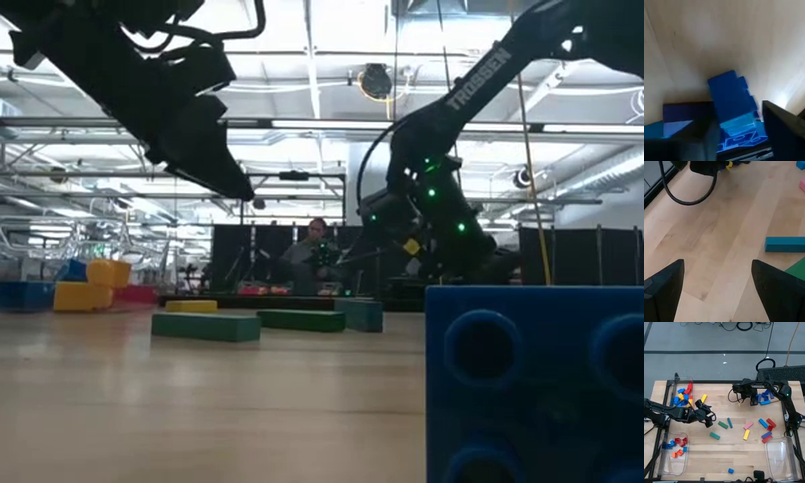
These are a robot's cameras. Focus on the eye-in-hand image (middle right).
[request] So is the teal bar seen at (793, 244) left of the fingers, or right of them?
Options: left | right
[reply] right
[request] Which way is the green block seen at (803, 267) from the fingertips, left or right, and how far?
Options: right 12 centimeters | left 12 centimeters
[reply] right 12 centimeters
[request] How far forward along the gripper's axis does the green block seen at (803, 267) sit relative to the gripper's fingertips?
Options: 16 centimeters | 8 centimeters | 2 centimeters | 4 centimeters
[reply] 8 centimeters
